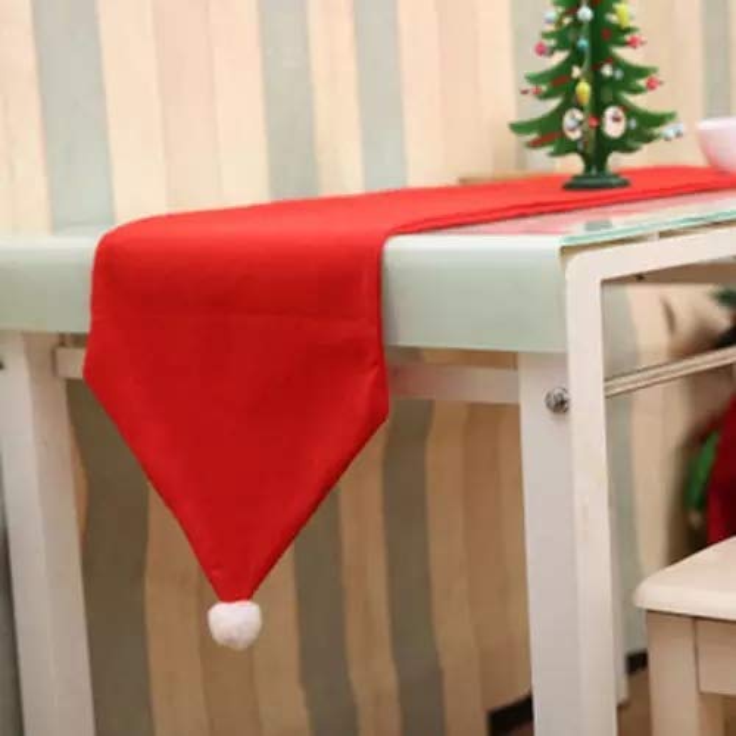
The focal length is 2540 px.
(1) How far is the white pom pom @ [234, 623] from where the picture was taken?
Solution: 284.9cm.
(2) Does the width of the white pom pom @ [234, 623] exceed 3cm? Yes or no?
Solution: Yes.
